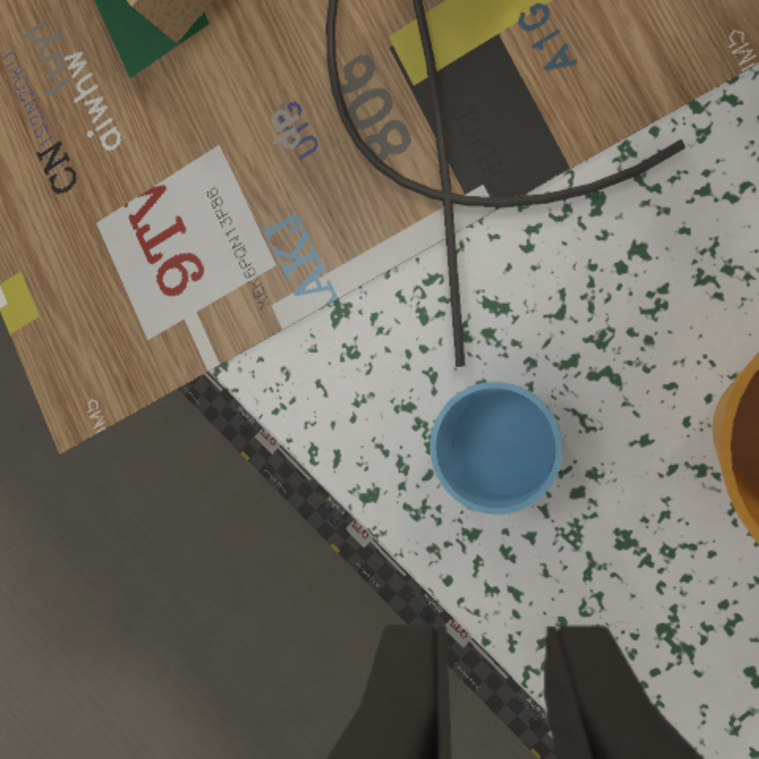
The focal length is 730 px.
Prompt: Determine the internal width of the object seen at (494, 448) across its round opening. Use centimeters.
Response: 4.9 cm

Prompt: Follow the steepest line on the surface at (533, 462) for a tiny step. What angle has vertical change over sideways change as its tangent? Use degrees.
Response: 0°

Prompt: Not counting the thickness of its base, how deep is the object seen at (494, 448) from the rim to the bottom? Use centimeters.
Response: 2.7 cm

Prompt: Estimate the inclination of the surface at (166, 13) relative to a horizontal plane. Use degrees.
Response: 90°

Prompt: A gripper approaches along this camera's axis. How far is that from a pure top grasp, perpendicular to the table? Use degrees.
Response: 17°

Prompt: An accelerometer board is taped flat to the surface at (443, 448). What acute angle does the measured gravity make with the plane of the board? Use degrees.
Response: 4°

